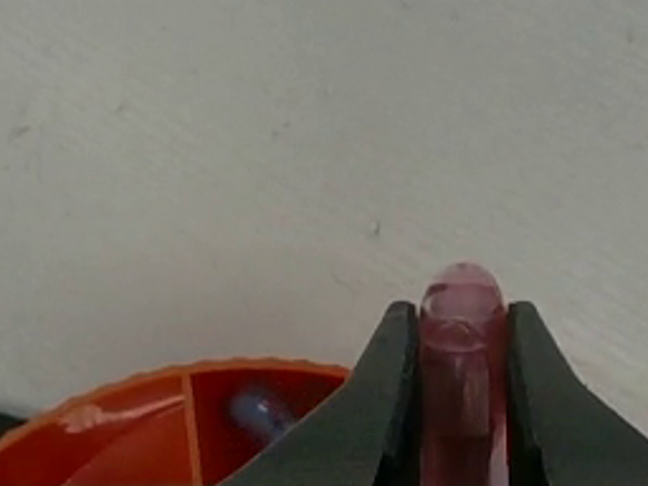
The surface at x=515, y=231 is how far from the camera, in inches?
10.8 in

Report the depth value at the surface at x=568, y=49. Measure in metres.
0.281 m

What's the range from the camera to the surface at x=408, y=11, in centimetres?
28.6 cm

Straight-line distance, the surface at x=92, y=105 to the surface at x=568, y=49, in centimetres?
13.6 cm

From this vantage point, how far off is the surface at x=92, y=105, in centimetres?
28.9 cm

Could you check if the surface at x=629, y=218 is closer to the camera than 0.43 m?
Yes

